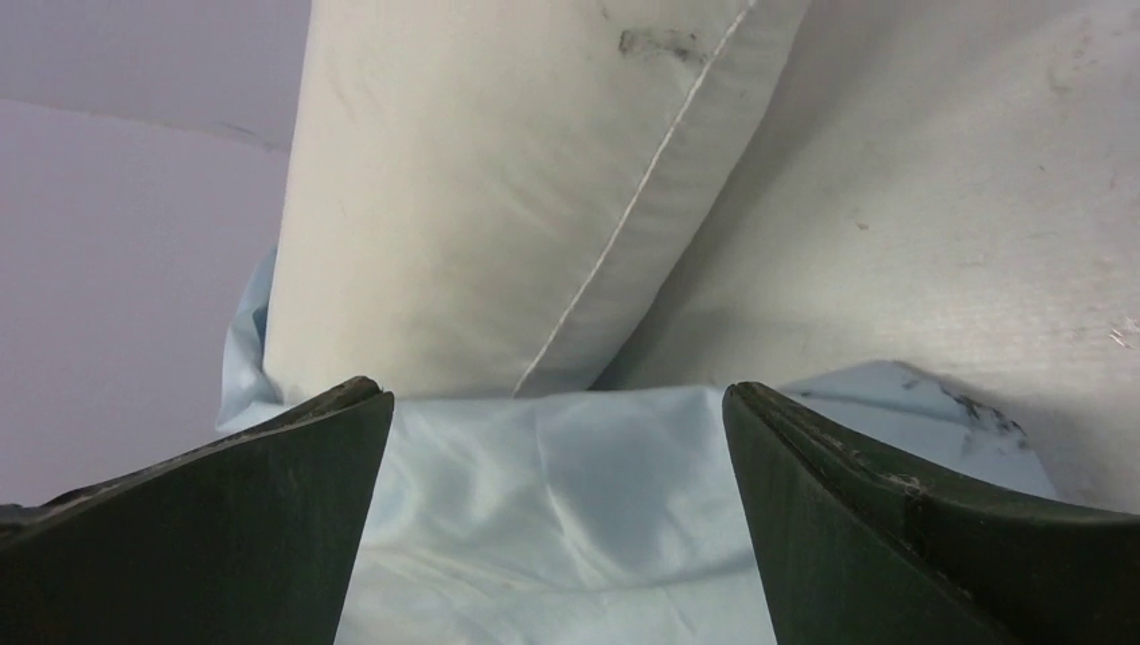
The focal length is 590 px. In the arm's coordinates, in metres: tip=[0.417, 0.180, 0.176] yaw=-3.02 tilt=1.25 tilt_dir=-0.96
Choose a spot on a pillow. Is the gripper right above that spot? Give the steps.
Pillow: pixel (524, 128)
Going straight down, the gripper lands at: (833, 392)
Error right in the image ≈ -0.046 m
Error up in the image ≈ 0.093 m
Image right, in the arm's axes = (cos(yaw), sin(yaw)) = (cos(-3.02), sin(-3.02)) = (-0.993, -0.121)
Image up, in the arm's axes = (-sin(yaw), cos(yaw)) = (0.121, -0.993)
Move = error right * image right + error up * image up = -0.046 * (-0.993, -0.121) + 0.093 * (0.121, -0.993) = (0.057, -0.087) m
New position = tip + move = (0.417, 0.180) + (0.057, -0.087) = (0.474, 0.093) m
Length of the move = sqrt(0.057^2 + (-0.087)^2) = 0.104 m
Lined up (within 0.02 m)? 0.104 >= 0.02, so no
